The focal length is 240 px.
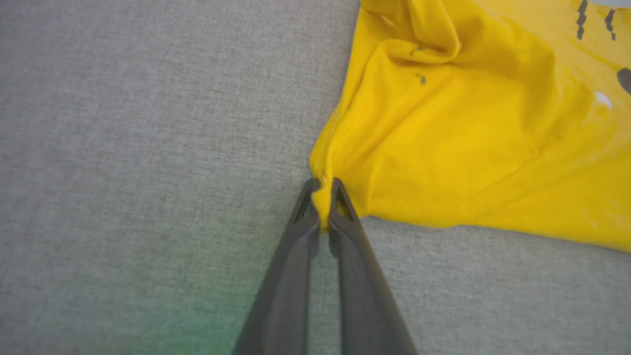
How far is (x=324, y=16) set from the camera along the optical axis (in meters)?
0.140

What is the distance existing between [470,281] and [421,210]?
0.118ft

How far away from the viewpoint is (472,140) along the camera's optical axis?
11.3 cm

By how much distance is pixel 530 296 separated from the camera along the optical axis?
0.099 m

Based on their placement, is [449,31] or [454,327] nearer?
[454,327]

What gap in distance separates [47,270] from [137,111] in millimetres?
72

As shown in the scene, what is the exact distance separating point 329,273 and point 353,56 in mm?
105

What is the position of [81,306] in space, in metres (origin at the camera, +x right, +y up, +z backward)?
(-0.085, -0.050, -0.083)

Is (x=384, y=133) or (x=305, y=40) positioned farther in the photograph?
(x=305, y=40)

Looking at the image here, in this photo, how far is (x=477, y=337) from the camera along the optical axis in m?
0.092

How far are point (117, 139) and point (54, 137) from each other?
29 millimetres

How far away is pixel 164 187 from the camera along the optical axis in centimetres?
9.8

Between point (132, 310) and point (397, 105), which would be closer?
point (132, 310)

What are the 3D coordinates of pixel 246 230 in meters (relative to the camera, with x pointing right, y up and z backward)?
(-0.027, -0.025, -0.096)

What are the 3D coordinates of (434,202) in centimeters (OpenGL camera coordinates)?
(5.1, -1.4, -10.2)

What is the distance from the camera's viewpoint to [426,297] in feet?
0.310

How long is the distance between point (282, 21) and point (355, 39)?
0.043 m

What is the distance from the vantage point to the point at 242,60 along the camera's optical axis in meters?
0.123

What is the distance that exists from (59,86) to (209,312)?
5.01 inches

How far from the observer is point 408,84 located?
119 mm

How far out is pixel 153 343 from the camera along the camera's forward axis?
8.2 cm
